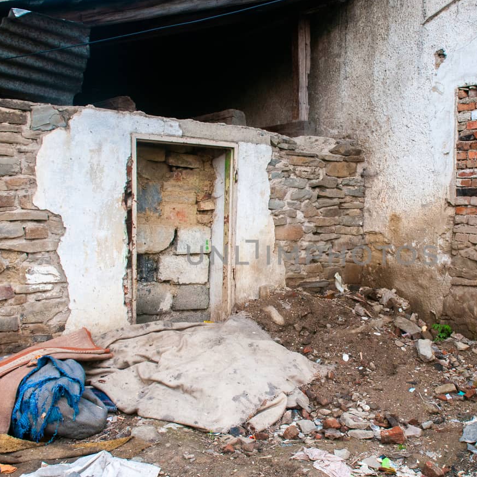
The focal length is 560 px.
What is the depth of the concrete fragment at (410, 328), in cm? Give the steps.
Edge pixels: (393, 323), (423, 332)
Actual span ≈ 27.9 cm
Span in the image = √((423 − 393)² + (332 − 323)²) = 31 px
Depth = focal length × actual span / span in the image = 560 × 27.9 / 31 = 504.0 cm
